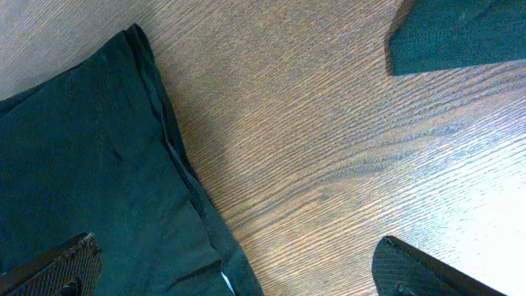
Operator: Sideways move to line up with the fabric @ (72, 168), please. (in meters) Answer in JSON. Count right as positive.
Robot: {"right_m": -0.159}
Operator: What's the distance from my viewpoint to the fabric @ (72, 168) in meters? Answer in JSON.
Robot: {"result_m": 0.282}
